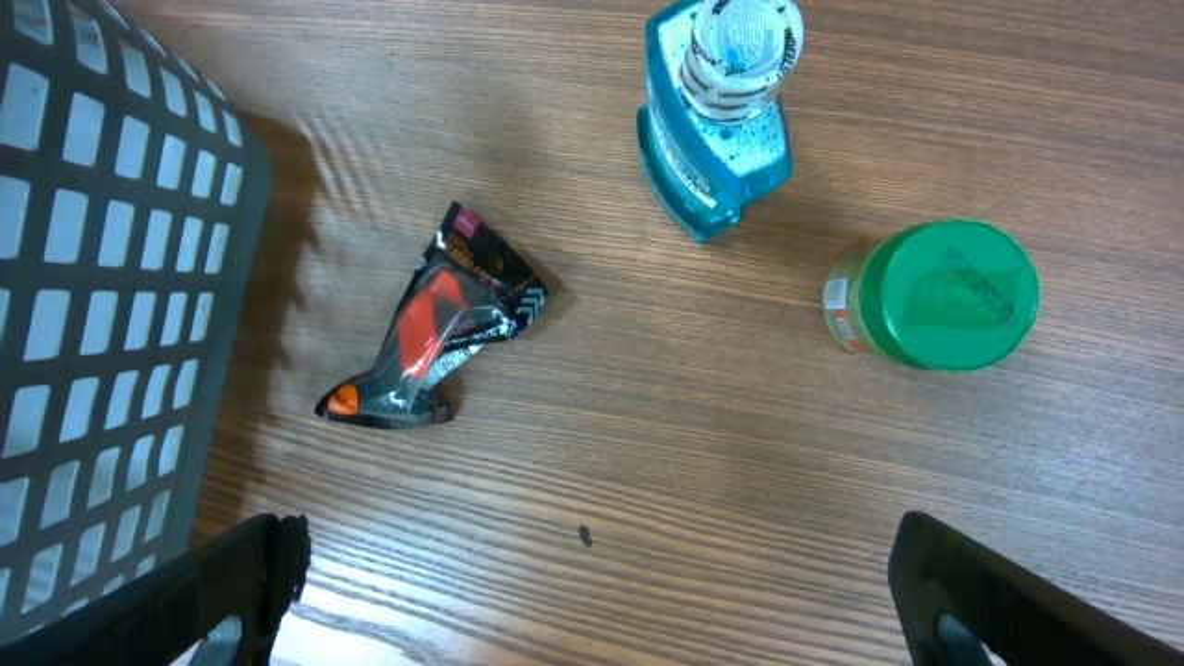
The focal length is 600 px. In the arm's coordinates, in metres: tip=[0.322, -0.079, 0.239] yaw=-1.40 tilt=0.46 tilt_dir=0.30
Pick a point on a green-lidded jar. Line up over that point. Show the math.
Green-lidded jar: pixel (931, 295)
Going straight down, the gripper lands at: (618, 391)
Offset right in the image ≈ 0.134 m
Offset up in the image ≈ 0.051 m
Image right, in the arm's axes = (cos(yaw), sin(yaw)) = (cos(-1.40), sin(-1.40)) = (0.170, -0.985)
Image up, in the arm's axes = (-sin(yaw), cos(yaw)) = (0.985, 0.170)
Move = offset right * image right + offset up * image up = 0.134 * (0.170, -0.985) + 0.051 * (0.985, 0.170) = (0.073, -0.123) m
Target = tip + move = (0.322, -0.079) + (0.073, -0.123) = (0.395, -0.202) m
Length of the move = sqrt(0.073^2 + (-0.123)^2) = 0.143 m
Lined up to begin with (within 0.02 m)? 0.143 >= 0.02, so no
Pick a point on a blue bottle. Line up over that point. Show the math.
Blue bottle: pixel (722, 43)
Going straight down, the gripper lands at: (618, 391)
Offset right in the image ≈ 0.032 m
Offset up in the image ≈ 0.115 m
Image right, in the arm's axes = (cos(yaw), sin(yaw)) = (cos(-1.40), sin(-1.40)) = (0.170, -0.985)
Image up, in the arm's axes = (-sin(yaw), cos(yaw)) = (0.985, 0.170)
Move = offset right * image right + offset up * image up = 0.032 * (0.170, -0.985) + 0.115 * (0.985, 0.170) = (0.119, -0.012) m
Target = tip + move = (0.322, -0.079) + (0.119, -0.012) = (0.441, -0.091) m
Length of the move = sqrt(0.119^2 + (-0.012)^2) = 0.120 m
Lined up to begin with (within 0.02 m)? 0.120 >= 0.02, so no
